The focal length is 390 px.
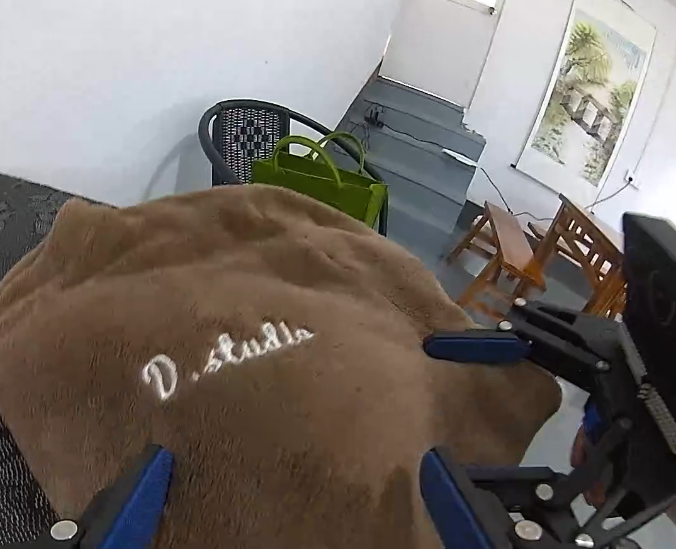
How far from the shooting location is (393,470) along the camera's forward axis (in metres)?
0.108

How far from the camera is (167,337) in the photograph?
4.91 inches

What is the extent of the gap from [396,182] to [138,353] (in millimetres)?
2110

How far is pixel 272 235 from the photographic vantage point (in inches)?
8.78

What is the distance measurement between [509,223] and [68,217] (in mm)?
1801

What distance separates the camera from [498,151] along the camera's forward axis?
7.264 feet

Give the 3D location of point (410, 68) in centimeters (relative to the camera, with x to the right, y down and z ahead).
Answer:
(48.4, -133.0, 222.4)

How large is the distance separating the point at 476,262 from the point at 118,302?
1.962m

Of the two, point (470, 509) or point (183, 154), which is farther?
point (183, 154)

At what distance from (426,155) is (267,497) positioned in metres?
2.218

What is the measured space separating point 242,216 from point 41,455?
6.68 inches

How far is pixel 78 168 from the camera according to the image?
1.949 feet

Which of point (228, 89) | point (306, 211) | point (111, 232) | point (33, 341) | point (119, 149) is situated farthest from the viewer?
point (228, 89)

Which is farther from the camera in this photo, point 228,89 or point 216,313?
point 228,89

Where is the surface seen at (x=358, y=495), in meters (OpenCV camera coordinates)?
(0.007, 0.061, 0.097)

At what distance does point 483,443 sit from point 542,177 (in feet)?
8.098

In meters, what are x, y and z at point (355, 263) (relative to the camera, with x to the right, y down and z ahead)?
(0.010, -0.006, 0.213)

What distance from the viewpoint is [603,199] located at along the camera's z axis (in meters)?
2.076

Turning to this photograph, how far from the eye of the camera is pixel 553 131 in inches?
80.30

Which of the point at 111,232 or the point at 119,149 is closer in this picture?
the point at 111,232

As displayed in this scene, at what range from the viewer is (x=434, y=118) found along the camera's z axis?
2199mm

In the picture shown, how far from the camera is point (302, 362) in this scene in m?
0.128

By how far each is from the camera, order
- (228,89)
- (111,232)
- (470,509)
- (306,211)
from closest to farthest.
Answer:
(470,509) → (111,232) → (306,211) → (228,89)
